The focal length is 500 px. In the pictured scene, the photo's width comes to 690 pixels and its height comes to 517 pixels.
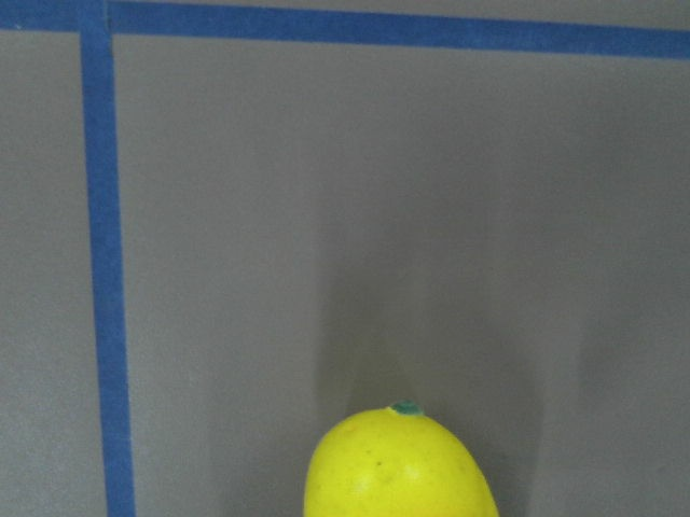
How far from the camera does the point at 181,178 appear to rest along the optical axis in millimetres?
165

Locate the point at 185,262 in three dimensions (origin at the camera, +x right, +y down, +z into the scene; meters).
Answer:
(-0.054, 0.000, 0.170)

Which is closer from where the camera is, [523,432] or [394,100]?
[394,100]

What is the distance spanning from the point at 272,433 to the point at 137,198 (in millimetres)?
95

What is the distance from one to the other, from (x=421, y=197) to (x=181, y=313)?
9.2 cm

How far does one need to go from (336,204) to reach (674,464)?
6.76 inches

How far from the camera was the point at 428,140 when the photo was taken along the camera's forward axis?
17.0cm

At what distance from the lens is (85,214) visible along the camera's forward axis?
164mm

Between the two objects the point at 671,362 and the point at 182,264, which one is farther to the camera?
the point at 671,362

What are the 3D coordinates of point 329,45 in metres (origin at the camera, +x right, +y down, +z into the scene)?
(-0.005, -0.070, 0.162)

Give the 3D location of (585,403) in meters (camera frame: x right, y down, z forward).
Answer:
(0.092, 0.054, 0.192)

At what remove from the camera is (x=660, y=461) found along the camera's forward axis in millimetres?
199

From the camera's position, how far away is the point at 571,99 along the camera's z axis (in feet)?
0.56

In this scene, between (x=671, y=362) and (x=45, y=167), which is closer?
(x=45, y=167)

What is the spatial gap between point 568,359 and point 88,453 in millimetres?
178

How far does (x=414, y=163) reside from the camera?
171mm

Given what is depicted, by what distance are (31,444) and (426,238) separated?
15.7 centimetres

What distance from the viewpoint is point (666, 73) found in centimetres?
17.3

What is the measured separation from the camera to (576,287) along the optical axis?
183 mm

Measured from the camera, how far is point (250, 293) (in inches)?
6.82

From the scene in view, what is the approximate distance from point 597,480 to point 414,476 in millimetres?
103
